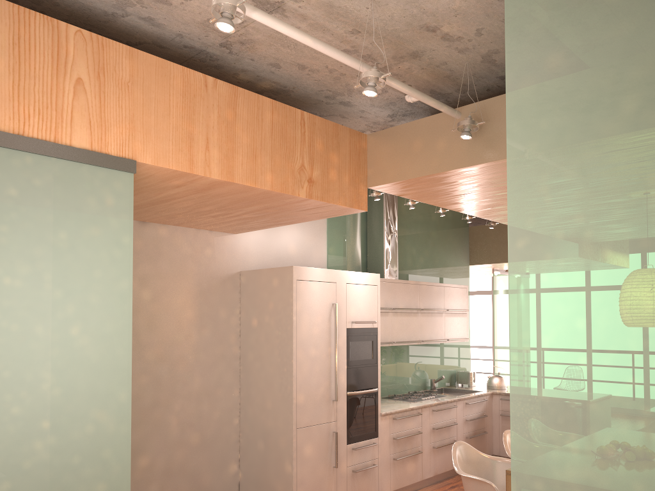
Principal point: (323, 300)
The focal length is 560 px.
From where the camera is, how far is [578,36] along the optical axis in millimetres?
2113

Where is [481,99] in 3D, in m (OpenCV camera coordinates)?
(1.13, -1.44, 4.05)

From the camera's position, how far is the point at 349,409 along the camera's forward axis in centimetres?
526

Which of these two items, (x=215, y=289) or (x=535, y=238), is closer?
(x=535, y=238)

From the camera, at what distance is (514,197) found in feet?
7.45

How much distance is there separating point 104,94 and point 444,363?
6018mm

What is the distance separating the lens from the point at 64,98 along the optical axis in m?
2.59

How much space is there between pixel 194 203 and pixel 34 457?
1.99 metres

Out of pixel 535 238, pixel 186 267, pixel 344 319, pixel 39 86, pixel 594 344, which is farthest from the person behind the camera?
pixel 344 319

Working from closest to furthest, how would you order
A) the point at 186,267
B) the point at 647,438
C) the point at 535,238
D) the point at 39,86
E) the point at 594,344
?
the point at 647,438, the point at 594,344, the point at 535,238, the point at 39,86, the point at 186,267

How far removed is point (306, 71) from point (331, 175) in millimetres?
687

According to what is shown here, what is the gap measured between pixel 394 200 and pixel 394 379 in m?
2.17

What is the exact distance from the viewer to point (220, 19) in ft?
6.93

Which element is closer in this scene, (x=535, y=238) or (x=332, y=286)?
(x=535, y=238)

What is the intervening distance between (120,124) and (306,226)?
324 centimetres

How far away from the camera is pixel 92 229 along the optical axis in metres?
2.67

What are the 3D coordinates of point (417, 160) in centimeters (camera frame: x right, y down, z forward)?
(64, -96, 387)

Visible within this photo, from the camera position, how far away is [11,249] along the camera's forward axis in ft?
7.93

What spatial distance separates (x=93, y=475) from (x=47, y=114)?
5.48ft

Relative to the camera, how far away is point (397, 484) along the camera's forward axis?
5.75 metres

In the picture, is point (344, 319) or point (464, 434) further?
point (464, 434)

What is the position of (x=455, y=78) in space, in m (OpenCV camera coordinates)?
(0.86, -1.45, 3.70)

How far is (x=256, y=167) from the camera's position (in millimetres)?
3410
